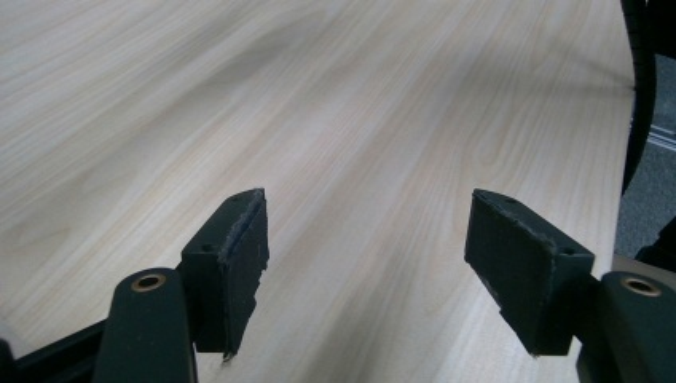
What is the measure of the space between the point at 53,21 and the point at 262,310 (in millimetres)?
292

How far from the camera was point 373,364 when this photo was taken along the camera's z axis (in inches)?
5.46

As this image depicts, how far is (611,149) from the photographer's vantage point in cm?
20.6

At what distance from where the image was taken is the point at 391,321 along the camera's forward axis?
0.148 metres

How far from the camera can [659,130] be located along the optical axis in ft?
3.474

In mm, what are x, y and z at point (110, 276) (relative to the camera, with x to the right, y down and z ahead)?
(-104, 40, 157)

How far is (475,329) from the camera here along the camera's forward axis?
14.7 centimetres

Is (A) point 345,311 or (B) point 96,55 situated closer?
(A) point 345,311

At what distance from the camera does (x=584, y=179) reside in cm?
19.3

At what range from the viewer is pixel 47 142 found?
0.202 metres

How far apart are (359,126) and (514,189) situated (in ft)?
0.312

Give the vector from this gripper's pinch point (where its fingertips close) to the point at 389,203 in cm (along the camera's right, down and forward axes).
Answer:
(1.7, 0.0, 7.0)

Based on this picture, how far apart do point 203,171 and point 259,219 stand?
116mm

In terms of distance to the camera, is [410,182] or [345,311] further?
[410,182]

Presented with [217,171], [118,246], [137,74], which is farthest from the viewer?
[137,74]

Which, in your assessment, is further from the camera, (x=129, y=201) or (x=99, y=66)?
(x=99, y=66)

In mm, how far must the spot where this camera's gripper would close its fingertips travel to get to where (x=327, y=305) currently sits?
61

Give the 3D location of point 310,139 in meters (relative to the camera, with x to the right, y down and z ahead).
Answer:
(-0.016, -0.031, 0.206)

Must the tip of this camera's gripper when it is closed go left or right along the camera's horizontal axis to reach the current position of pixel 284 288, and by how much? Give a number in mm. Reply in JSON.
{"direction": "left", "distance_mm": 34}

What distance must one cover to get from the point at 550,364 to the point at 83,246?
8.42 inches

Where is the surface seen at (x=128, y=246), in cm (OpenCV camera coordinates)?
(-10.1, 2.7, 16.6)

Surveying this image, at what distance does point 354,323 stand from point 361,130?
0.114 m

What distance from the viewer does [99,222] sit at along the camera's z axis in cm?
17.3

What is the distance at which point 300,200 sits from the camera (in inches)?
7.19

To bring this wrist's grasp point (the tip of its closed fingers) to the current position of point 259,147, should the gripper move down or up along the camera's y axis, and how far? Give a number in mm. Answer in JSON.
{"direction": "up", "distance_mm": 32}

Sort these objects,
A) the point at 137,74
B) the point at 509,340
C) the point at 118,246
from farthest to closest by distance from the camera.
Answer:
the point at 137,74 > the point at 118,246 > the point at 509,340

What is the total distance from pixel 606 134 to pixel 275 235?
0.211m
